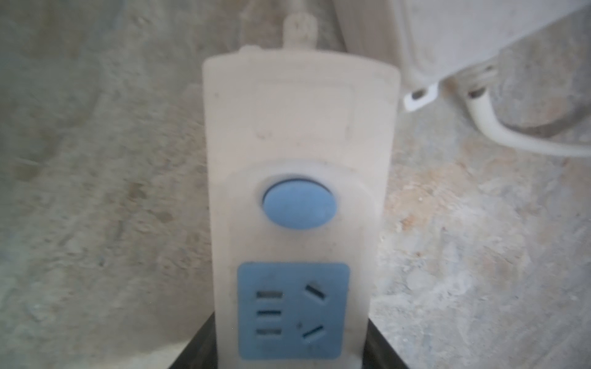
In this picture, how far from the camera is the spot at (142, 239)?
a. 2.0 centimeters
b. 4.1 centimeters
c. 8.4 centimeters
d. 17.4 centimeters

c.

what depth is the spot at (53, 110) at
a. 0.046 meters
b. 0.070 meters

b.

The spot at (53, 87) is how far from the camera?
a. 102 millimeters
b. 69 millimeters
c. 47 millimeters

b.

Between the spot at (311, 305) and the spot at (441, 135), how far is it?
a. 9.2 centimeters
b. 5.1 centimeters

a.

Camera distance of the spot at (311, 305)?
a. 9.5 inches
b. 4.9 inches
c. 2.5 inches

c.

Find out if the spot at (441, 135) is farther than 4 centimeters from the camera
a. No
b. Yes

b.

